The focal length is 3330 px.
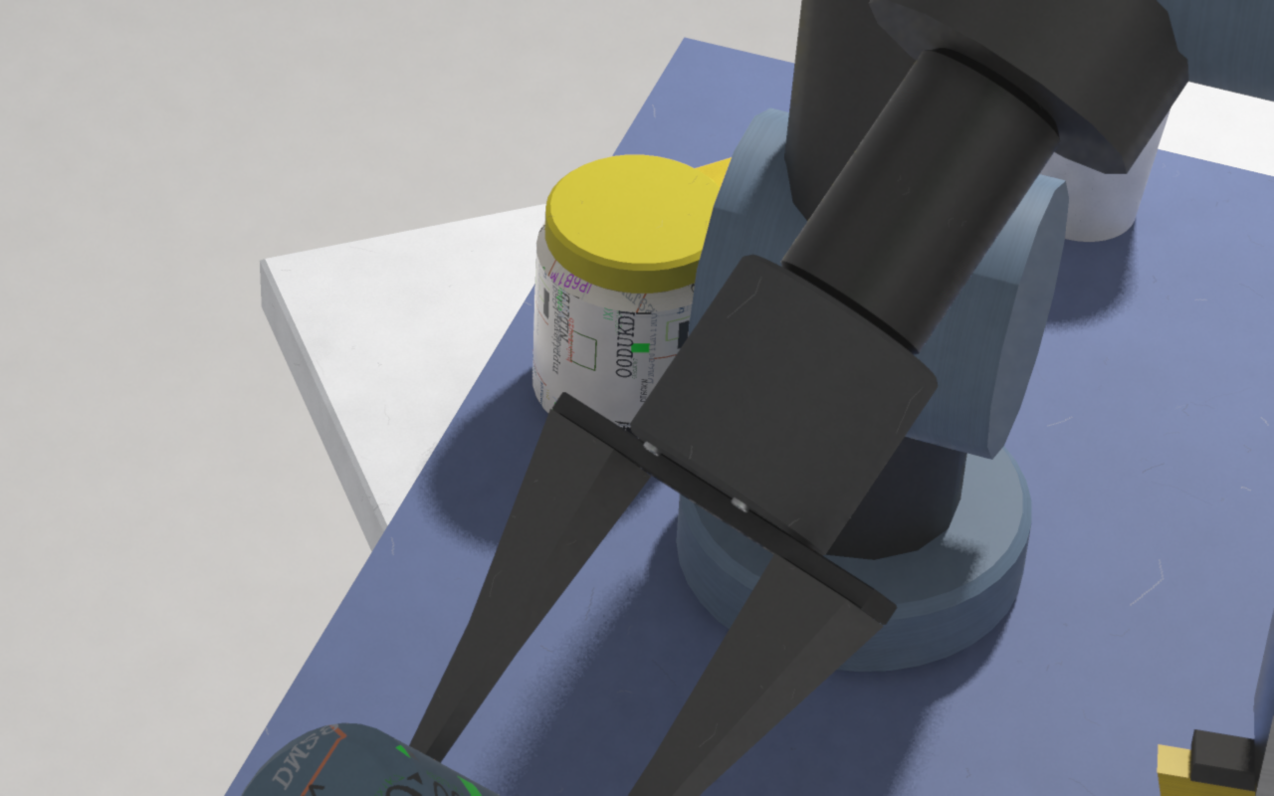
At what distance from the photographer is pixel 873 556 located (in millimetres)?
1247

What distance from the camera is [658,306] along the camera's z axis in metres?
1.290

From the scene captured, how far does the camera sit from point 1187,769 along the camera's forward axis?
916 millimetres

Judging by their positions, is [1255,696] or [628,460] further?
[1255,696]

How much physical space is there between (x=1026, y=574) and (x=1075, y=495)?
5.2 cm

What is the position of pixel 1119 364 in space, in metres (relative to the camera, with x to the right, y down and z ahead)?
(0.202, -0.014, 1.394)

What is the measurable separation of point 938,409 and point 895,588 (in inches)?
3.68

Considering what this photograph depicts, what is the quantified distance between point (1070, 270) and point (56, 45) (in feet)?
5.715

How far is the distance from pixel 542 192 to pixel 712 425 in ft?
6.754

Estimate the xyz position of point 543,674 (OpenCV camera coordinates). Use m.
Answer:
(-0.035, 0.103, 1.244)

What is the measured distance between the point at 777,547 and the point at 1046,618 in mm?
467

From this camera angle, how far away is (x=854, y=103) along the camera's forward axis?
1.127m

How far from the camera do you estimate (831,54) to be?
1.125m

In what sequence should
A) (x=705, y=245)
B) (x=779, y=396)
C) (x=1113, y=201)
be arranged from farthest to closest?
(x=1113, y=201) > (x=705, y=245) > (x=779, y=396)

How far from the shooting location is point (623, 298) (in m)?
1.290

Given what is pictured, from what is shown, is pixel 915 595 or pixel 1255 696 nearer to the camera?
pixel 1255 696

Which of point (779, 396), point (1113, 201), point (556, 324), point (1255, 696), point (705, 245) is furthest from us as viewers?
point (1113, 201)

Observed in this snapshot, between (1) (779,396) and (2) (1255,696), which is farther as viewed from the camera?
(2) (1255,696)

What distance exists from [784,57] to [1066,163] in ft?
5.347

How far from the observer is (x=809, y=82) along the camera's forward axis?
1140mm

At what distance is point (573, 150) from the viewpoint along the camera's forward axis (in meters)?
2.922

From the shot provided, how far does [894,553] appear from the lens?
4.098ft

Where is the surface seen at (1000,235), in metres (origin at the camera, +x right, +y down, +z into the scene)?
(0.126, -0.056, 1.157)
